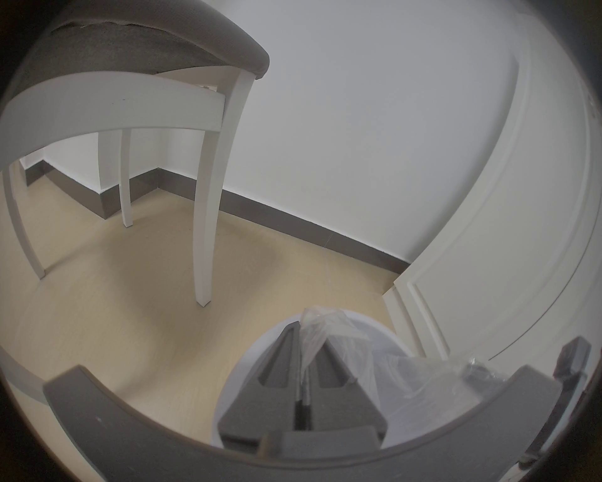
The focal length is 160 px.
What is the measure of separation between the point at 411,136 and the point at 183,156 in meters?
0.85

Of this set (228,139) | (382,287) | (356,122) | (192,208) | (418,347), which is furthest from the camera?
(382,287)

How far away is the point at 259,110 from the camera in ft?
1.39

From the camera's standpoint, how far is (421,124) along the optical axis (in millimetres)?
416

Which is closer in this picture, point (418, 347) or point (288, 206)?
point (418, 347)

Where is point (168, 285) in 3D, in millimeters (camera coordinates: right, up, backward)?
(-317, -105, -313)

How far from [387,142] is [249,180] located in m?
0.51

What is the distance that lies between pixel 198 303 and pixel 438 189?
0.94 metres

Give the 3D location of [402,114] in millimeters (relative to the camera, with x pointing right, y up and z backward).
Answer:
(349, 437, -409)

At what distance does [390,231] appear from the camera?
0.68 metres

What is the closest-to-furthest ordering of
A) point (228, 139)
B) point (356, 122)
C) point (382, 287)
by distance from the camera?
point (228, 139), point (356, 122), point (382, 287)

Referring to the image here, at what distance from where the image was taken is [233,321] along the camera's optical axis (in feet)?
1.08

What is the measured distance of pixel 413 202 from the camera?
59.9 centimetres

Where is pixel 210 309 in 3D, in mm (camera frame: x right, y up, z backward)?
(-207, -155, -326)

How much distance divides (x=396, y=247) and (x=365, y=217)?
26.1 centimetres

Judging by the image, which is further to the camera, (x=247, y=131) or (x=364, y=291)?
(x=364, y=291)

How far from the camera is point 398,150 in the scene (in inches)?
19.05

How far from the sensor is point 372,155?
50.3cm

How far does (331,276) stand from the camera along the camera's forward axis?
599 mm

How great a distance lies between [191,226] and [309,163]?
0.46 m

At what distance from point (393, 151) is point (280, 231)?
540 millimetres

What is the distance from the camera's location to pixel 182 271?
35.9 cm

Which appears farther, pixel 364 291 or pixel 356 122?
pixel 364 291
